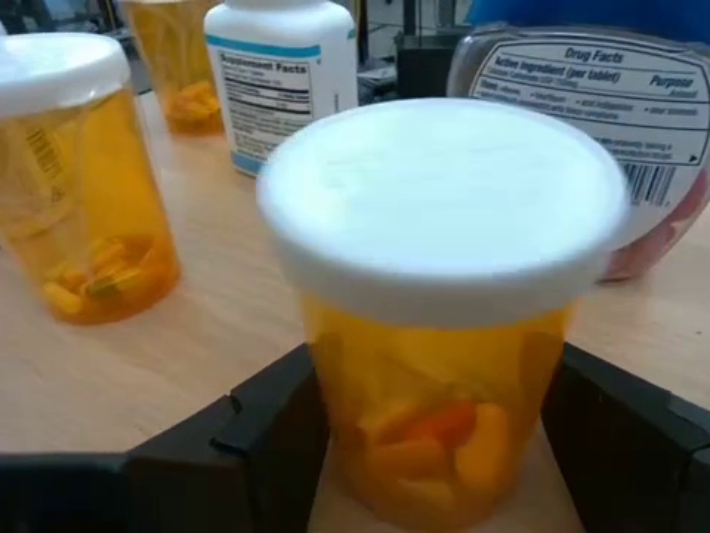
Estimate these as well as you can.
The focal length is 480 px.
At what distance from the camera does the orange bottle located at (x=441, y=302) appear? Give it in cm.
Looks like 5.0 cm.
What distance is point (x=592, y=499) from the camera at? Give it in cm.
7.8 cm, roughly.
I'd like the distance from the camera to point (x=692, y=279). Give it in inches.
About 5.5 in from the camera.
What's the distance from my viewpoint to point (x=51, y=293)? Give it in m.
The depth is 0.135 m.
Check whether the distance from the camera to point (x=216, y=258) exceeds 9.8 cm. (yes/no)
yes
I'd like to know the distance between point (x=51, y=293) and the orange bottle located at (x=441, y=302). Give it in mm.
Around 124 mm.
